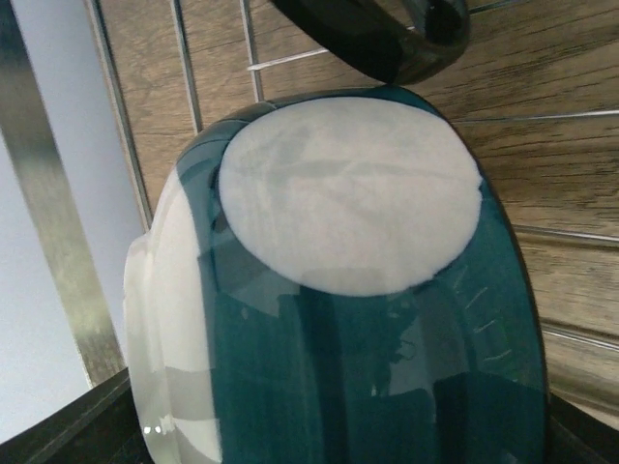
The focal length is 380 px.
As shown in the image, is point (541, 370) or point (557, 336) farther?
point (557, 336)

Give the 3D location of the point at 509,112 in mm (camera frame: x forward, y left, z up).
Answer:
(124, -65, 41)

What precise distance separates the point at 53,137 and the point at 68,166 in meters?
0.276

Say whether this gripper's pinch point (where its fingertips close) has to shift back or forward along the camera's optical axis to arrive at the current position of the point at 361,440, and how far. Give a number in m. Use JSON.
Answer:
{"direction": "back", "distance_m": 0.038}

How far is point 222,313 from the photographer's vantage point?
61mm

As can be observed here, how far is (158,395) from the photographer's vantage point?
2.51 inches

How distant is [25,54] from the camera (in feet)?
0.384

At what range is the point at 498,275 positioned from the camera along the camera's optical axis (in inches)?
2.45

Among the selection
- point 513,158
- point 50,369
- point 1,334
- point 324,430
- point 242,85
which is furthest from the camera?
point 50,369

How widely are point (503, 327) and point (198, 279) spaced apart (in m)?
0.050

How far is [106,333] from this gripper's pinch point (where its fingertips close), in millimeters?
93

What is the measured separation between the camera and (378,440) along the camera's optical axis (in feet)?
0.187

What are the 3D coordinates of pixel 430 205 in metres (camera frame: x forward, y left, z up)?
(0.065, -0.020, 0.005)

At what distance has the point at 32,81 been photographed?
11.9cm

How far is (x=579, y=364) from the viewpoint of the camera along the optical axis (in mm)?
133

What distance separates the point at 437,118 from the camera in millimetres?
71

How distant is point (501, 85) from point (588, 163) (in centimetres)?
3.6

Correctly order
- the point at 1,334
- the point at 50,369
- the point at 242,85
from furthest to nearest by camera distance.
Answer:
the point at 50,369 → the point at 1,334 → the point at 242,85

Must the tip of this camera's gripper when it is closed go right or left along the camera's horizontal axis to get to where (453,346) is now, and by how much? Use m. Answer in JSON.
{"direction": "right", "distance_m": 0.021}

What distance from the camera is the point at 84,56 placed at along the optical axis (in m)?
0.356

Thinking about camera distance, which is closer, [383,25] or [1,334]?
[383,25]

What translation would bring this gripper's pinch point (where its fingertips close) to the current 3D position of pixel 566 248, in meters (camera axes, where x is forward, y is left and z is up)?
(0.030, -0.084, 0.030)

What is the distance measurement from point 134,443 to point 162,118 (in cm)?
24.2

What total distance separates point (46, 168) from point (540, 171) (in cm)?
16.3

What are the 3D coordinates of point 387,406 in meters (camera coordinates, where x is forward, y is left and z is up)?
(0.057, -0.011, -0.026)

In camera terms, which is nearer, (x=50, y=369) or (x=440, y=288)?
(x=440, y=288)

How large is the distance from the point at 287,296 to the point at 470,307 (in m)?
0.029
